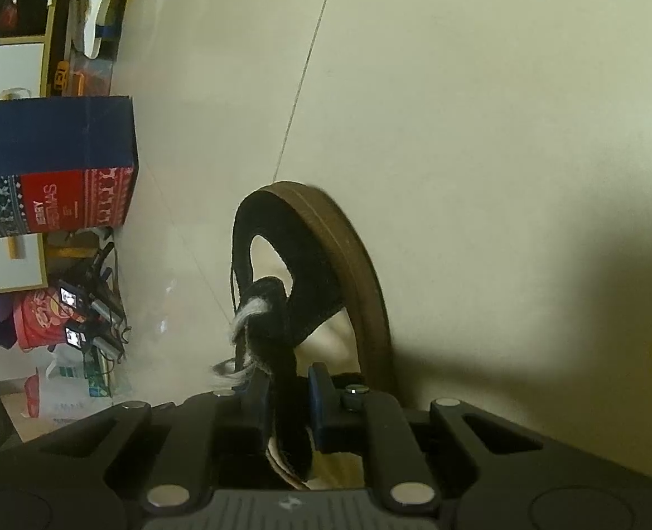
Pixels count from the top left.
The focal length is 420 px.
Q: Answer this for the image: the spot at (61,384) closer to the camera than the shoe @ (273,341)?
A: no
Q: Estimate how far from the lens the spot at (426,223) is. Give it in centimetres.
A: about 18.7 cm
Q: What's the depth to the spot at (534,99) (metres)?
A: about 0.135 m
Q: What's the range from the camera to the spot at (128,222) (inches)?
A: about 31.0 in
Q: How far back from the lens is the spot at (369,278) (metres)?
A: about 0.212 m
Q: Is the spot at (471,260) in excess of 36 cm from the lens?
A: no
